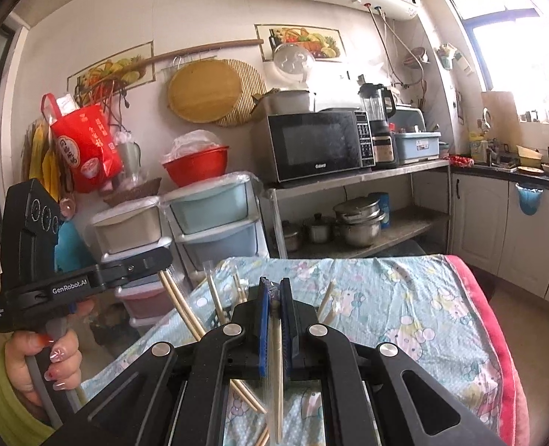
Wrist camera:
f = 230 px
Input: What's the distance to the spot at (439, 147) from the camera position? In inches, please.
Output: I'd estimate 43.7 in.
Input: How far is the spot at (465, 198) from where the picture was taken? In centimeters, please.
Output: Approximately 103.1 cm.
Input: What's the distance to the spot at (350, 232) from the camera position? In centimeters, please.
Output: Somewhere near 100.9 cm.
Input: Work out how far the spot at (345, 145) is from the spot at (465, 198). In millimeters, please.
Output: I'd say 908 mm.
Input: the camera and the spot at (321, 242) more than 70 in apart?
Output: No
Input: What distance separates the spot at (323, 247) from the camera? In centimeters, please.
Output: Its depth is about 110.5 cm.
